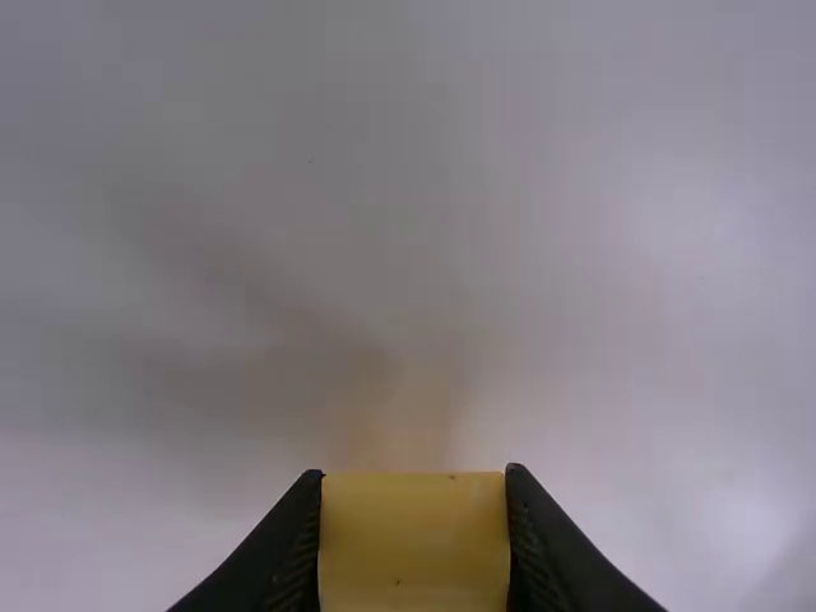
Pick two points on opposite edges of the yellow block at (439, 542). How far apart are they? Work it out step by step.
Actual size ~ 3.1 cm
Endpoints: (320, 542), (508, 542)
Size in the image = 508 - 320 = 188 px
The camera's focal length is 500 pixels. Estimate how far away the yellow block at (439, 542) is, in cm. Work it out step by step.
Depth = focal length * actual size / size in the image = 500 * 3.1 / 188 = 8.2 cm
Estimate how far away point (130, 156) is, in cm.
7.3
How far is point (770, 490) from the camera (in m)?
0.167
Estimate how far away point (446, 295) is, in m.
0.098
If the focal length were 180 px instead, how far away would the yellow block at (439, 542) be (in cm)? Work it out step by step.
Depth = focal length * actual size / size in the image = 180 * 3.1 / 188 = 3.0 cm
